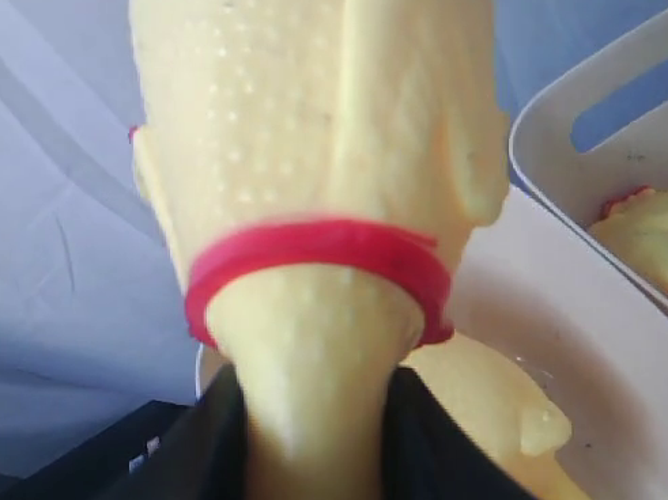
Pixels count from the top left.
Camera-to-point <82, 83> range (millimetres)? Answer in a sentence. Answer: I'd say 418 mm.
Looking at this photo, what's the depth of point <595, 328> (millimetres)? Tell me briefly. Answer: About 306 mm from the camera.
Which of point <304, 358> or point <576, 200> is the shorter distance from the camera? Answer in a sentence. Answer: I'd say point <304, 358>.
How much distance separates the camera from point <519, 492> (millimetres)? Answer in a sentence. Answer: It's 80 mm away.
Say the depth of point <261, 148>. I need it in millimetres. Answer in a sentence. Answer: The depth is 97 mm.
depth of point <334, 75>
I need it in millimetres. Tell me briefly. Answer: Maybe 99 mm.
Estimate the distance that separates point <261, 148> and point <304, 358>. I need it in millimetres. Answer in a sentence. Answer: They're about 31 mm apart.
